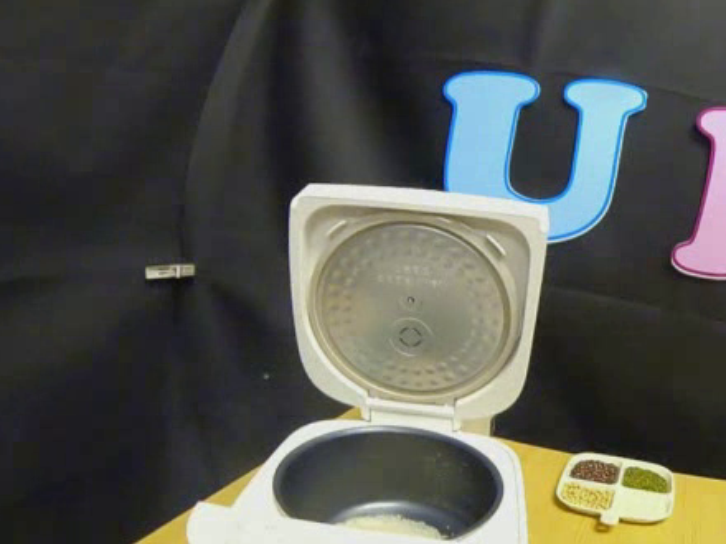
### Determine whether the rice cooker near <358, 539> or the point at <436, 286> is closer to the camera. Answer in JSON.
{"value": "rice cooker near <358, 539>"}

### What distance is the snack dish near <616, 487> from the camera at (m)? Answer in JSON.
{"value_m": 0.578}

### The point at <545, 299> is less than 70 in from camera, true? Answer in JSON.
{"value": true}

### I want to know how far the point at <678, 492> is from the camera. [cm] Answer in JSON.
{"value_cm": 56.5}

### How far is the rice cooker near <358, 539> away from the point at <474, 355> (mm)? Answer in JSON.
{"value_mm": 244}

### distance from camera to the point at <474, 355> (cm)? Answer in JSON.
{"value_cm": 48.3}

